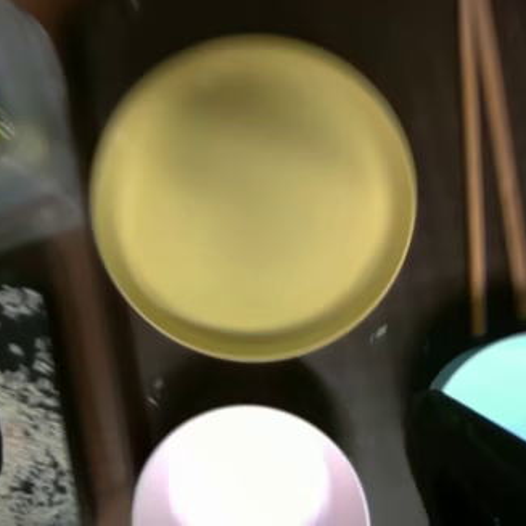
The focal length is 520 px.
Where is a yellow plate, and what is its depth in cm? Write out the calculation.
Location: (253, 182)
Edge pixels: (254, 36), (254, 361)
Size in pixels = 361 - 36 = 325 px
Real size ≈ 19.5 cm
Distance = focal length * real size / size in pixels = 520 * 19.5 / 325 = 31.2 cm
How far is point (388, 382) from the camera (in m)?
0.303
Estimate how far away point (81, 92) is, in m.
0.332
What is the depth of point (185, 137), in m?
0.322
